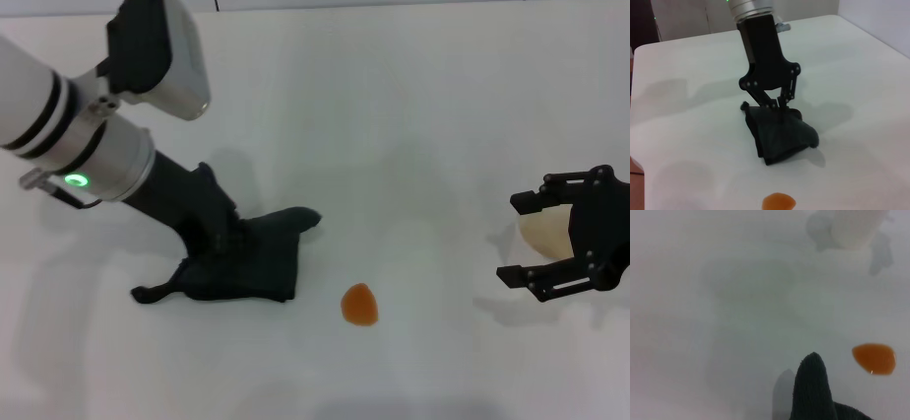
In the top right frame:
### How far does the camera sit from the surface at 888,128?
43.6 centimeters.

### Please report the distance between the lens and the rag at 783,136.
38.0 centimeters.

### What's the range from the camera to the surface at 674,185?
34.9 centimeters.

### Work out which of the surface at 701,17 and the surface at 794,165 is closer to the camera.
The surface at 794,165.

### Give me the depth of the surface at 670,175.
36.2 centimeters.

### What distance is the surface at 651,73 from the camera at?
57.0 centimeters.

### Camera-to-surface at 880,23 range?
67.3 centimeters.

